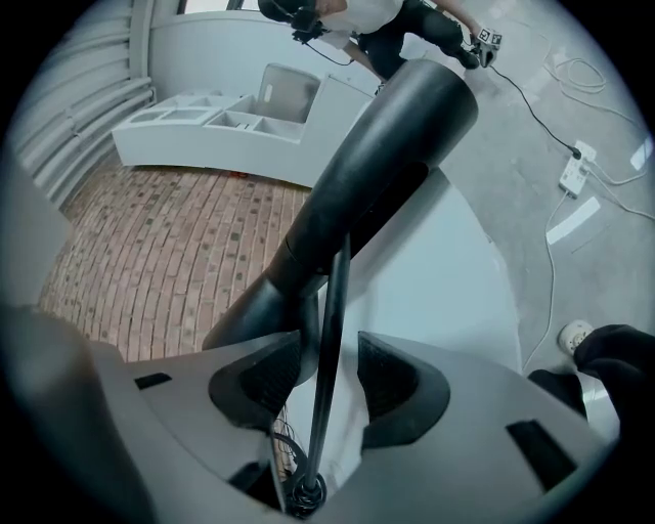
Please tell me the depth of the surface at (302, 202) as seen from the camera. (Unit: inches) 35.6
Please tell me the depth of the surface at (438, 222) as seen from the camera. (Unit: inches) 2.7
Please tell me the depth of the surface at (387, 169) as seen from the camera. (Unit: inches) 2.9
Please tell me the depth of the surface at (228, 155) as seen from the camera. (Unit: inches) 24.9
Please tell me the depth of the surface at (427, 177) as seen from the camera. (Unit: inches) 3.5
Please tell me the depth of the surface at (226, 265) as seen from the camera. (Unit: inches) 22.6
